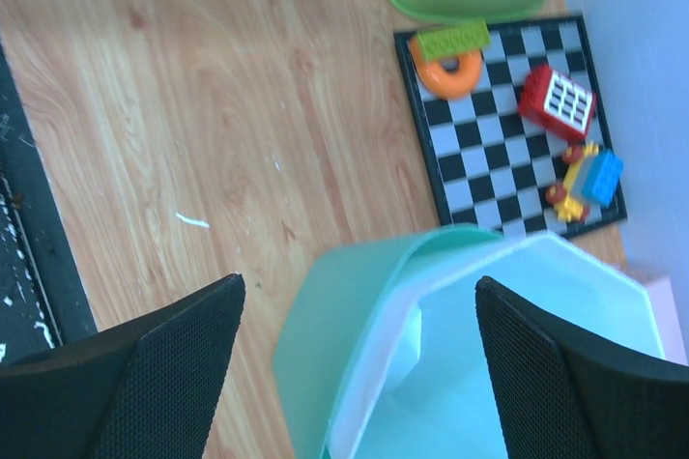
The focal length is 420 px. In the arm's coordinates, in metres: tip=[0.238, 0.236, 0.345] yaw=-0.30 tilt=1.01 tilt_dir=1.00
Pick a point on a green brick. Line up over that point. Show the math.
Green brick: pixel (445, 43)
Where the gripper would land: (254, 271)
Gap right in the image ≈ 0.206 m
Gap up in the image ≈ 0.270 m
Image right, in the arm's axes = (cos(yaw), sin(yaw)) = (cos(-0.30), sin(-0.30)) = (0.955, -0.296)
Image up, in the arm's axes = (-sin(yaw), cos(yaw)) = (0.296, 0.955)
Move = gap right · image right + gap up · image up = 0.206 · (0.955, -0.296) + 0.270 · (0.296, 0.955) = (0.277, 0.197) m
New position = tip + move = (0.238, 0.236) + (0.277, 0.197) = (0.515, 0.433) m
Length of the move = √(0.277² + 0.197²) = 0.340 m
Lined up before the move (within 0.02 m)? 0.340 ≥ 0.02, so no
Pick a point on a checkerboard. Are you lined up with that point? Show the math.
Checkerboard: pixel (494, 163)
Where the gripper would land: (254, 271)
Gap right in the image ≈ 0.297 m
Gap up in the image ≈ 0.139 m
Image right, in the arm's axes = (cos(yaw), sin(yaw)) = (cos(-0.30), sin(-0.30)) = (0.955, -0.296)
Image up, in the arm's axes = (-sin(yaw), cos(yaw)) = (0.296, 0.955)
Move = gap right · image right + gap up · image up = 0.297 · (0.955, -0.296) + 0.139 · (0.296, 0.955) = (0.325, 0.045) m
New position = tip + move = (0.238, 0.236) + (0.325, 0.045) = (0.563, 0.281) m
Length of the move = √(0.325² + 0.045²) = 0.328 m
Lined up (within 0.02 m)? 0.328 ≥ 0.02, so no
